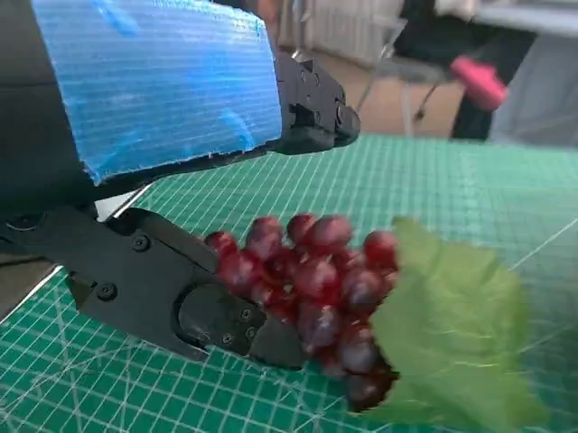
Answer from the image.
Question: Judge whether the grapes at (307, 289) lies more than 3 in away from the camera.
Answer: Yes.

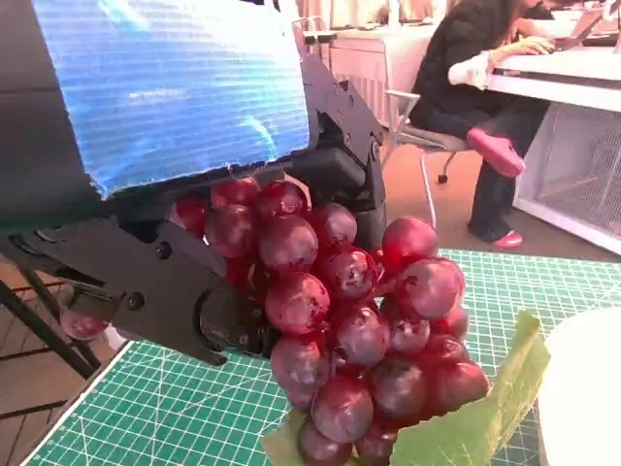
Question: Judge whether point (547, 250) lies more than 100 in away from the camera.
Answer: No.

